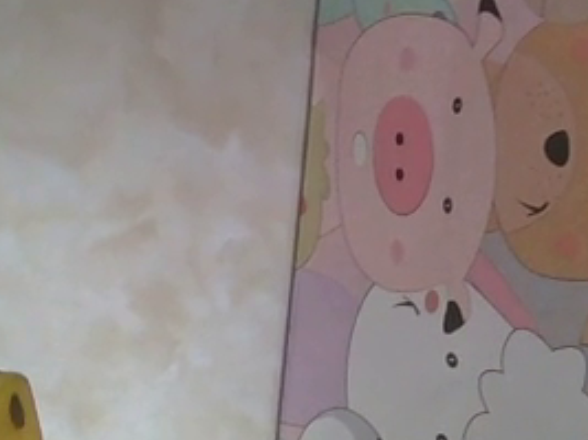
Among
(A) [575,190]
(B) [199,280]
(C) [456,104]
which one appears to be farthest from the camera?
(B) [199,280]

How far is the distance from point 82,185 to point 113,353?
4.2 cm

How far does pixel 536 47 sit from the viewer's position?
176 millimetres

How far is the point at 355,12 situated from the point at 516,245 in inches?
3.13

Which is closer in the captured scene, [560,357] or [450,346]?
[560,357]

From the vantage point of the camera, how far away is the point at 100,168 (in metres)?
0.208

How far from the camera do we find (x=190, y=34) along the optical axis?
0.708 feet

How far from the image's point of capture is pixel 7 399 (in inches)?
3.58

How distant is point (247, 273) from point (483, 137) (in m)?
0.080

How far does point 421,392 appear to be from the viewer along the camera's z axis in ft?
0.680

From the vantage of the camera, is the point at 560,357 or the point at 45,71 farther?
the point at 45,71

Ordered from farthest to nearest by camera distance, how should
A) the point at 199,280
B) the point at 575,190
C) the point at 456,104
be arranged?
the point at 199,280 → the point at 456,104 → the point at 575,190

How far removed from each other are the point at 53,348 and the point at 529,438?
0.108 meters

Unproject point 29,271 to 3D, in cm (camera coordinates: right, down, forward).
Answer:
(-5.9, 1.1, 20.2)

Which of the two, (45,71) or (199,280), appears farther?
(199,280)

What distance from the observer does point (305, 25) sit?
236 millimetres

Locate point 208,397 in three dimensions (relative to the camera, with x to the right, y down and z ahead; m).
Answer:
(-0.022, 0.046, 0.236)

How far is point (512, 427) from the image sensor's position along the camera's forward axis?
0.186 meters

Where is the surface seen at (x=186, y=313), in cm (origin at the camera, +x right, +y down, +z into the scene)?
(-2.7, 2.3, 22.8)

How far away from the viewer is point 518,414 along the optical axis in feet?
0.604

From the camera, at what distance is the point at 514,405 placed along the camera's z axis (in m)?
0.185

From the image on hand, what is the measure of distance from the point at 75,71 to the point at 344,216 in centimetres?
7.7

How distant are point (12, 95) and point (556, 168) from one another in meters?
0.118
